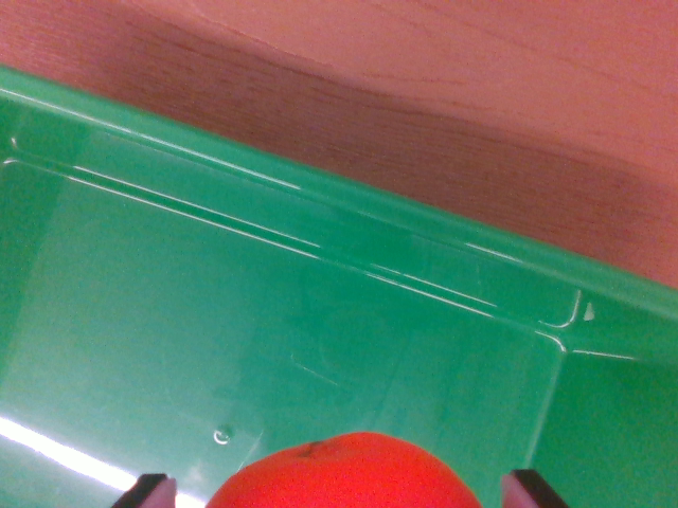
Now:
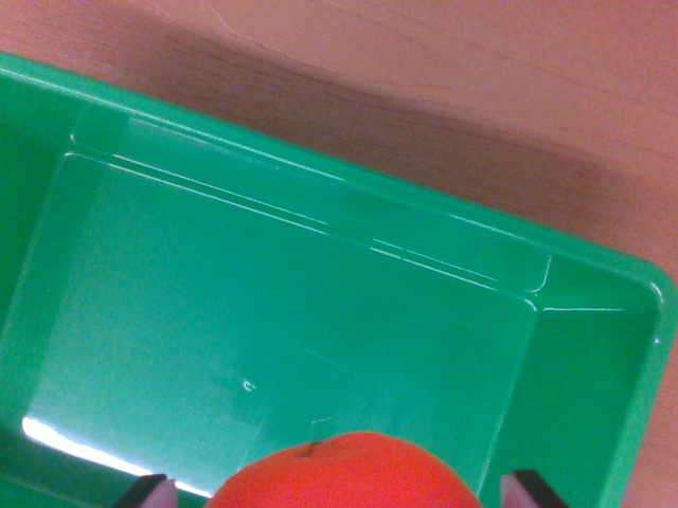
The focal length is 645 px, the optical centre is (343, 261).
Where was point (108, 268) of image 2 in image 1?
[56, 296]
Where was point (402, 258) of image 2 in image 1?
[404, 286]
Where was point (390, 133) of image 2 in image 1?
[390, 138]
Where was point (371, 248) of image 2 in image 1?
[366, 273]
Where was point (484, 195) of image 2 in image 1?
[502, 211]
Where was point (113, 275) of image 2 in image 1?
[62, 304]
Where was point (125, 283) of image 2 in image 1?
[76, 313]
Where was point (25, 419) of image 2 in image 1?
out of view
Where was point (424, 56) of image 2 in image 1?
[431, 46]
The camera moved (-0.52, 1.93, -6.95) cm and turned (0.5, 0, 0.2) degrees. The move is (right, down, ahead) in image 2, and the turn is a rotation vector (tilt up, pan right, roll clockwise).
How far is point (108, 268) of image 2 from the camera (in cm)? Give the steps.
Match in image 1: (56, 296)
Lens distortion: small
Without the rotation = (56, 296) rotated by (-0.5, 0, -0.2) degrees = (56, 303)
Disparity in x = 56 - 108 = -52 px
Pixels from centre = 56 - 343 = -287 px
Depth = (focal length × move right - pixels from centre × move ahead) / disparity = (645 × (-0.52) - (-287) × (-6.95)) / (-52) = (-335.4 - 1994.65) / (-52) = -2330.05 / (-52) = 44.8 cm
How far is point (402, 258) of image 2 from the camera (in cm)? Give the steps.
Match in image 1: (404, 286)
Lens distortion: small
Without the rotation = (404, 286) rotated by (-0.5, 0, -0.2) degrees = (404, 291)
Disparity in y = 291 - 258 = 33 px
Pixels from centre = 291 - 261 = 30 px
Depth = (focal length × move down - pixels from centre × move ahead) / disparity = (645 × 1.93 - 30 × (-6.95)) / 33 = (1244.85 - (-208.5)) / 33 = 1453.35 / 33 = 44.0 cm
